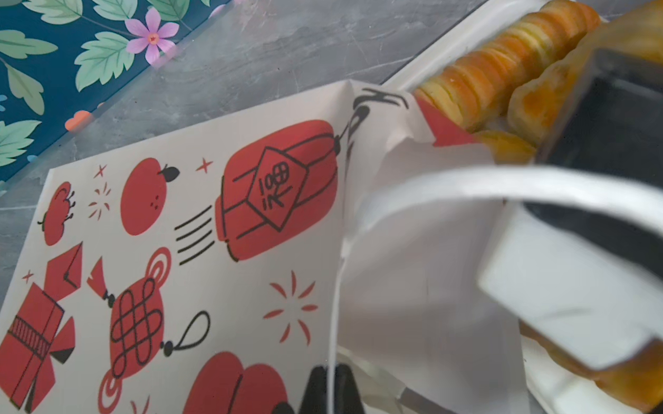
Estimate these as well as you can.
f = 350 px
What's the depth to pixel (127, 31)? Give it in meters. Around 0.39m.
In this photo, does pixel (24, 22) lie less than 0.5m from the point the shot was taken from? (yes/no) Yes
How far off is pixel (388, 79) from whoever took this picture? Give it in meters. About 0.32m.
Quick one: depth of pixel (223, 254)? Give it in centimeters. Estimated at 15cm.
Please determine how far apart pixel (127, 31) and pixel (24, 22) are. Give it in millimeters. Straight line: 89mm.
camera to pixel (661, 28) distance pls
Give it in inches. It's roughly 7in from the lens.
